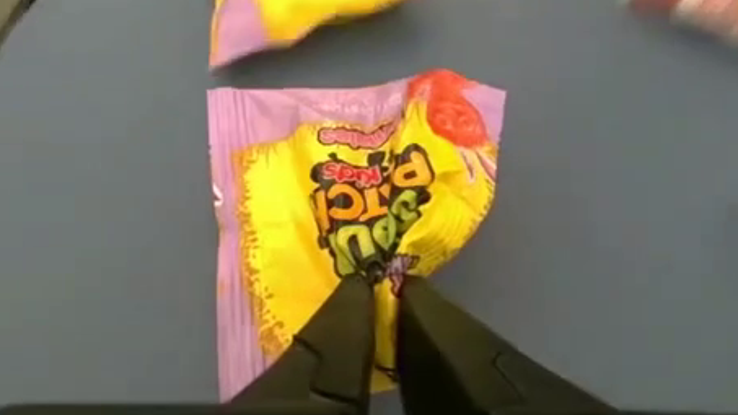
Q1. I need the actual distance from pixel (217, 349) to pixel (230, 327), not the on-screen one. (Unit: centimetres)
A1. 1.7 cm

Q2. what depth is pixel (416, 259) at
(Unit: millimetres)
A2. 107 mm

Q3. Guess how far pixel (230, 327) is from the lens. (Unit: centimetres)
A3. 11.6 cm

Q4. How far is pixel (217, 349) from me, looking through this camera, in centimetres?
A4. 12.9 cm

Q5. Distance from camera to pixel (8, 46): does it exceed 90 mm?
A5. yes

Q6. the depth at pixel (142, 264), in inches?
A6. 5.6 in

